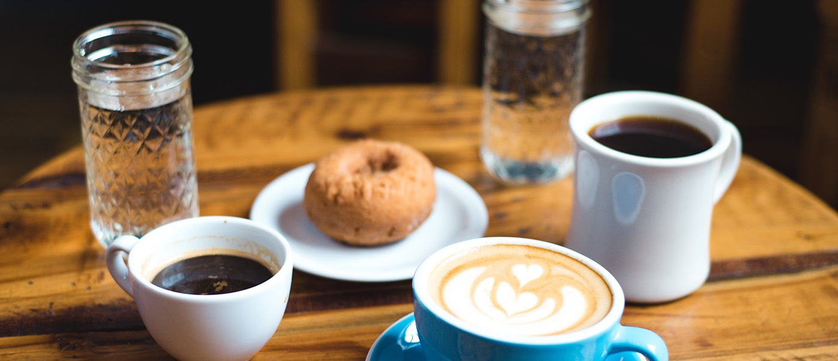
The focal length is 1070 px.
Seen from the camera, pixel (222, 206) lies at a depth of 27.2 inches.
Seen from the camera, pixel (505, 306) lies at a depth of 20.1 inches.
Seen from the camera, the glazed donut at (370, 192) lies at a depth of 24.8 inches.
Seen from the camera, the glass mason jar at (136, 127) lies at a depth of 24.5 inches.
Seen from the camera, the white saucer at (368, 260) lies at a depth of 25.0 inches.
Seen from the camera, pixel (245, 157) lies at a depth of 29.7 inches.
